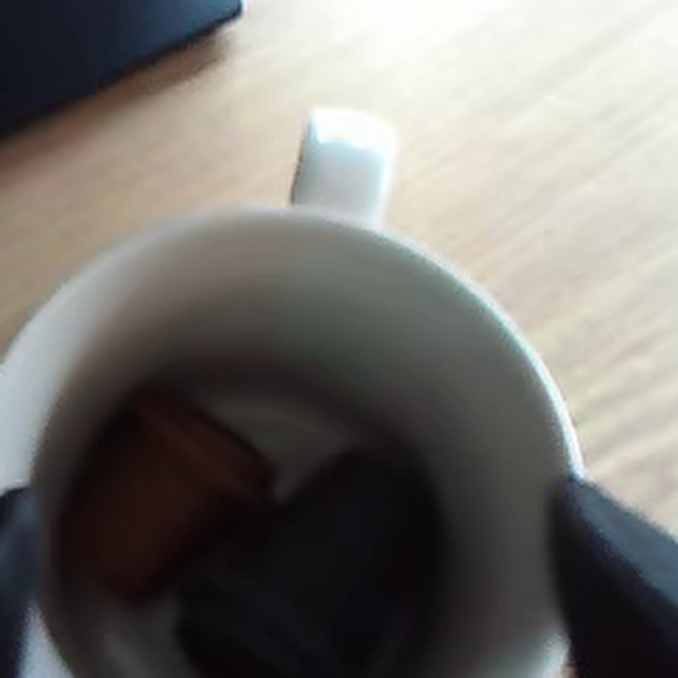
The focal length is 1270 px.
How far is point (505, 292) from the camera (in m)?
0.262
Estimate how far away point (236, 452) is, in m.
0.220
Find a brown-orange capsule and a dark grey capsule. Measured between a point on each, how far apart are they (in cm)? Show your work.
Brown-orange capsule: pixel (155, 483), depth ≈ 21.7 cm
Dark grey capsule: pixel (309, 586), depth ≈ 20.6 cm
Offset across the image ≈ 2.9 cm
Depth offset = 21.7 − 20.6 = 1.1 cm
Total distance = √(offset across the image² + depth offset²) = √(2.9² + 1.1²) = 3.1 cm
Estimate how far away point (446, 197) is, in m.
0.269
